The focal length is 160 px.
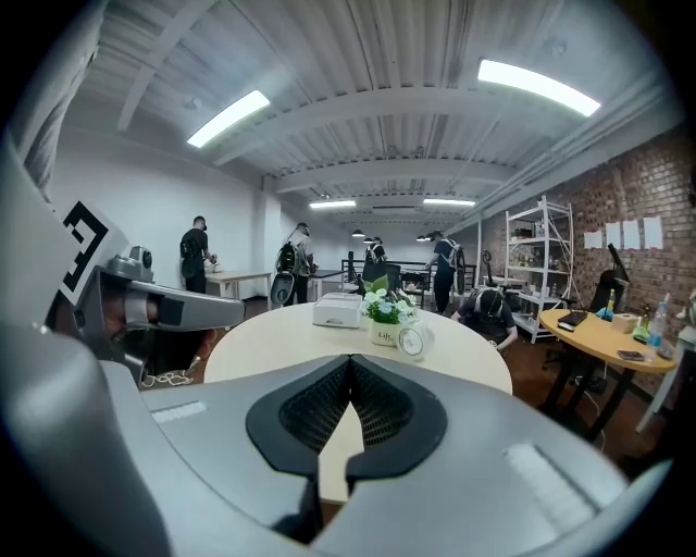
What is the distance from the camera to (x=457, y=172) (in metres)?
2.370

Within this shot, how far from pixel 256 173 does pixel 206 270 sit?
2326mm

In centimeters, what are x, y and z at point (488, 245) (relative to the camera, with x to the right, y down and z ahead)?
(343.5, -76.6, 336.1)

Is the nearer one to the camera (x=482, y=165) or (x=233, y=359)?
(x=233, y=359)

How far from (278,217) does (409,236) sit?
12.614 feet

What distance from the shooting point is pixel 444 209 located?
424.0 cm

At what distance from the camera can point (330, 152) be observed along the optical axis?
2.579 metres

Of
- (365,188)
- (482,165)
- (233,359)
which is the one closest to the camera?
(233,359)

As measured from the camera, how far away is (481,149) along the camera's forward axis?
1850mm

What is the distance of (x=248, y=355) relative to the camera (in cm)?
40.1

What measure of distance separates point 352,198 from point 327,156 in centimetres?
213.1

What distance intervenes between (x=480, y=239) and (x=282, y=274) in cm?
474.3

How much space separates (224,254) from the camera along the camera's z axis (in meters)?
2.652

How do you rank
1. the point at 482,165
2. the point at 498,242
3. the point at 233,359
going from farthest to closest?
the point at 498,242 → the point at 482,165 → the point at 233,359

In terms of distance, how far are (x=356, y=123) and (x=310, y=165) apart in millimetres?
1519

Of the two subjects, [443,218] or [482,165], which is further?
[443,218]

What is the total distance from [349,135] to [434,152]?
1494mm

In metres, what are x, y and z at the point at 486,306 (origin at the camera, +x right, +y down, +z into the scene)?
(1.276, 0.287, 1.277)

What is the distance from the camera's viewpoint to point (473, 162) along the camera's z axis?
87.17 inches

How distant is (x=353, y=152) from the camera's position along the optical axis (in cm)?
257.5

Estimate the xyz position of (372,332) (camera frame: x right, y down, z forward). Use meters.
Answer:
(0.069, 0.187, 0.524)

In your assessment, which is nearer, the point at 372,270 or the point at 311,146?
the point at 372,270

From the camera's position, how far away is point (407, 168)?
262.8 cm
